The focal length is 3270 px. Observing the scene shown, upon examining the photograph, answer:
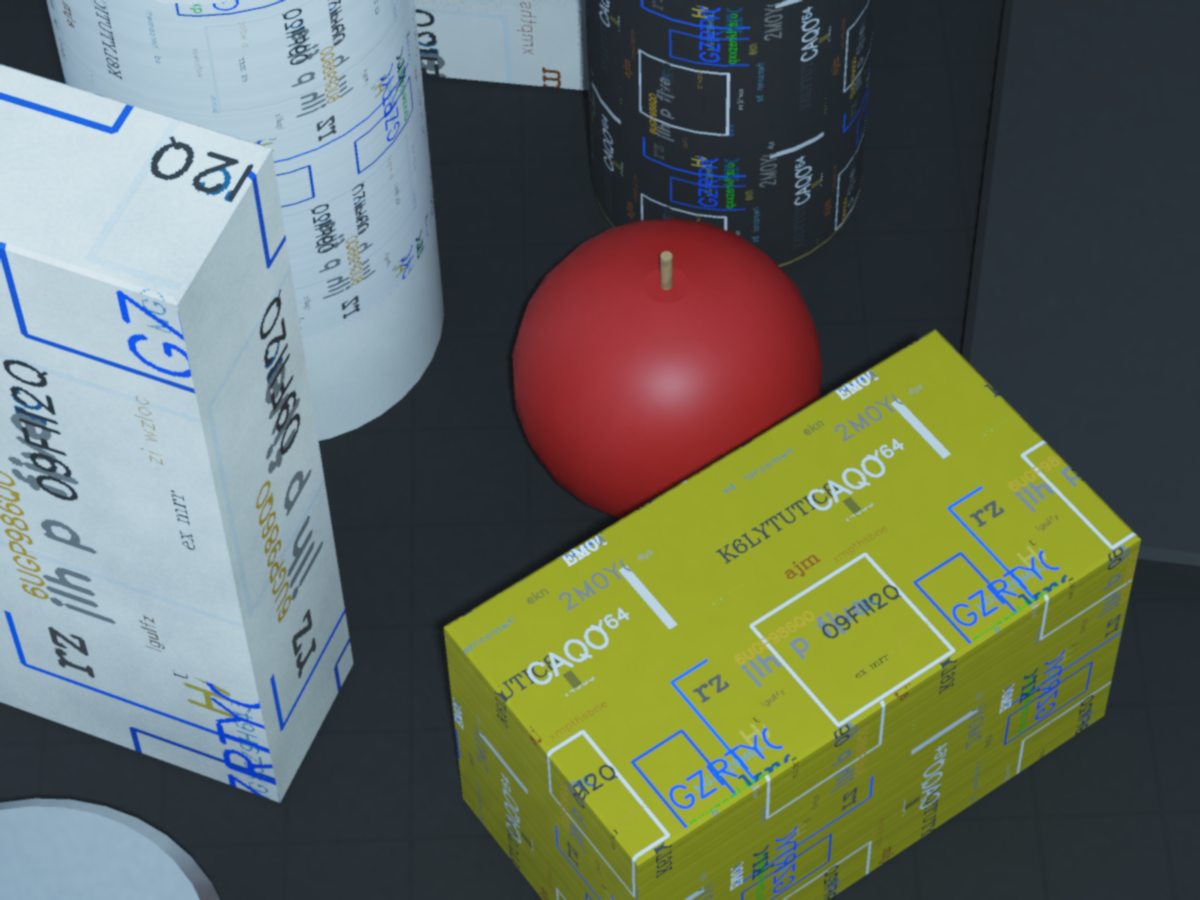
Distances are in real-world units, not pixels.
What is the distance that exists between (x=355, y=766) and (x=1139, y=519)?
182mm

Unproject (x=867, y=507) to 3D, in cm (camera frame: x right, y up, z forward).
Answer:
(5.4, -1.2, 66.0)

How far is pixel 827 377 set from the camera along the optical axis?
0.767 meters

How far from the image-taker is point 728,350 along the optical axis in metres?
0.699

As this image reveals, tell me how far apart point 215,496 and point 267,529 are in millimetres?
34

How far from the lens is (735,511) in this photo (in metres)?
0.660

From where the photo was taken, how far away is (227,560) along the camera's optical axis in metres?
0.626

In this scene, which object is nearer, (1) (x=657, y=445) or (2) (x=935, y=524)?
(2) (x=935, y=524)

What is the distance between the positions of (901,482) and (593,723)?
0.274 ft

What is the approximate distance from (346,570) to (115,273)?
18.7 cm

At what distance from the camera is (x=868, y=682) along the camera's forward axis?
0.637m

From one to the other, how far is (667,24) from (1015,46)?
0.429 feet

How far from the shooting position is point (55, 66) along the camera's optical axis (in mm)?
828

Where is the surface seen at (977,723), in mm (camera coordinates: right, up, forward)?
(77, -56, 670)

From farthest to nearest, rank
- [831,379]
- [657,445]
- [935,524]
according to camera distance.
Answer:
1. [831,379]
2. [657,445]
3. [935,524]

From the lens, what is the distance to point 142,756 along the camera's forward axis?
2.338 ft

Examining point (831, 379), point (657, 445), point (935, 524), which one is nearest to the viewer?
point (935, 524)

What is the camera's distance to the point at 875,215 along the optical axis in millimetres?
795

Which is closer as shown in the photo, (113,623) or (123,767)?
(113,623)

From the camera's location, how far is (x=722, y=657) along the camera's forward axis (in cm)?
64.0

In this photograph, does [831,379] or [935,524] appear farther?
[831,379]

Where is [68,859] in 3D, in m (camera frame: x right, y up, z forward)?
(-0.107, -0.082, 0.659)
